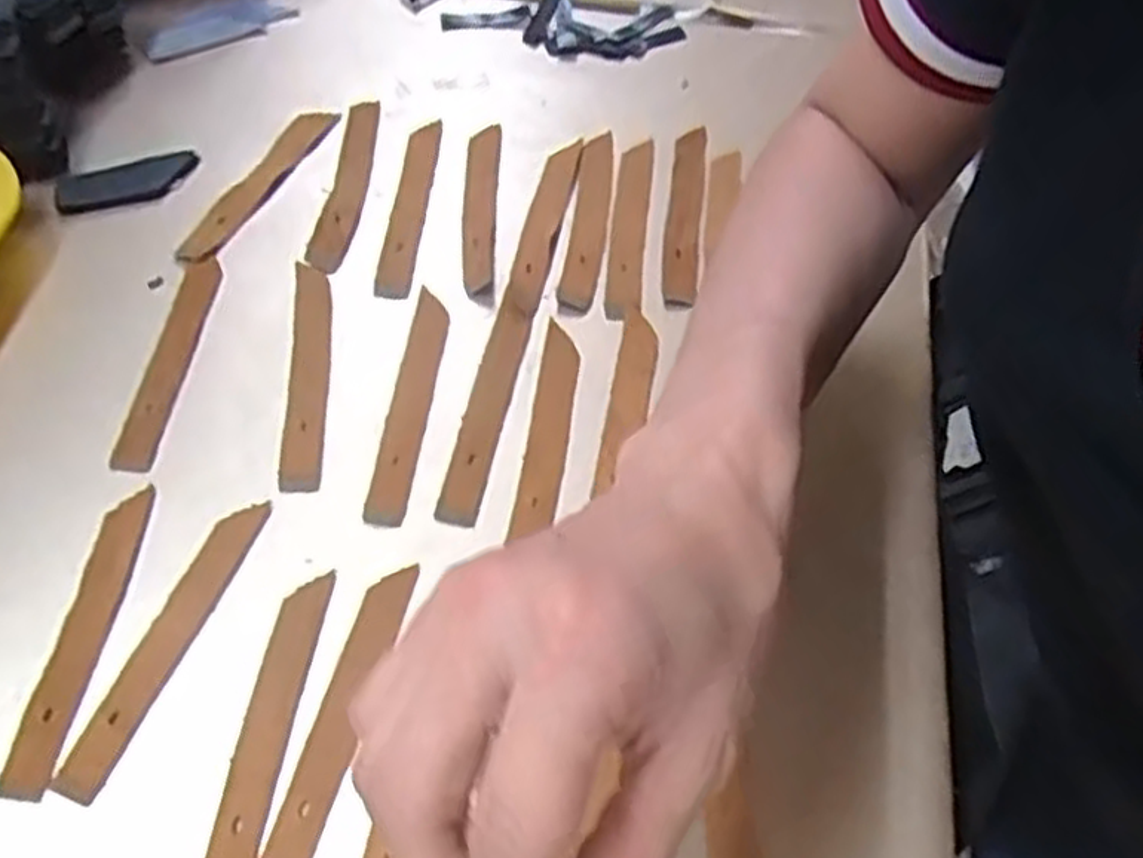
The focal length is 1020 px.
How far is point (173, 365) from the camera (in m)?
0.45
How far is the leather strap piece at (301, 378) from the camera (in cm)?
44.7
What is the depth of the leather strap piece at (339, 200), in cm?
51.3
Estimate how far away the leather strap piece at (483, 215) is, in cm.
50.5
